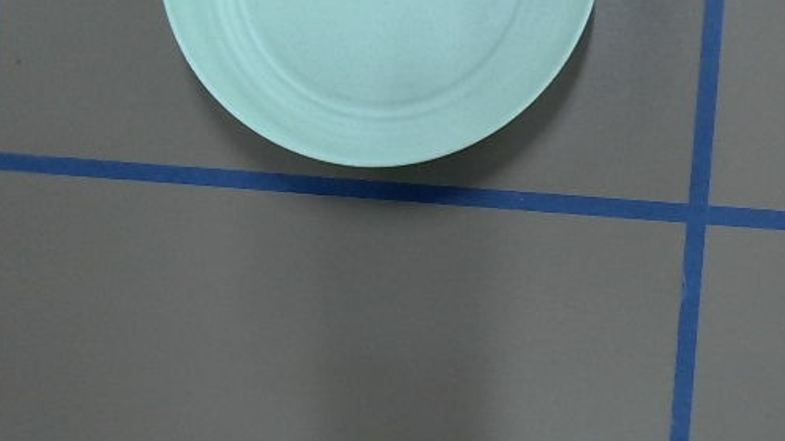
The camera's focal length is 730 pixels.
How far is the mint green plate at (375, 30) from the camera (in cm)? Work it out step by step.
Actual size ≈ 20.9 cm
Edge pixels: (175, 31), (580, 31)
Apparent size = 580 - 175 = 405 px
Distance from the camera = focal length * actual size / apparent size = 730 * 20.9 / 405 = 37.7 cm
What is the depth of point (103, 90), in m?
0.412
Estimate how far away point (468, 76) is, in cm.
38.7
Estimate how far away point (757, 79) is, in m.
0.383
